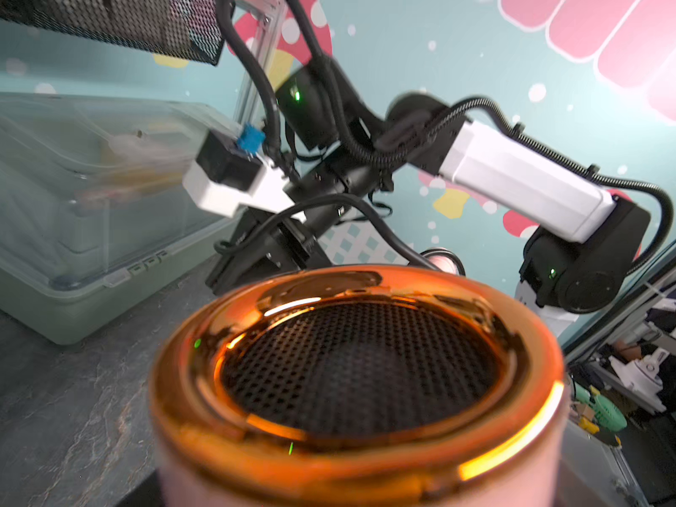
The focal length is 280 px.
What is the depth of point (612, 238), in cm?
28.9
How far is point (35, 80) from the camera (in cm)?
37.6
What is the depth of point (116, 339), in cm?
38.5
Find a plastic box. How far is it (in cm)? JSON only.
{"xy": [80, 226], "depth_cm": 28.0}
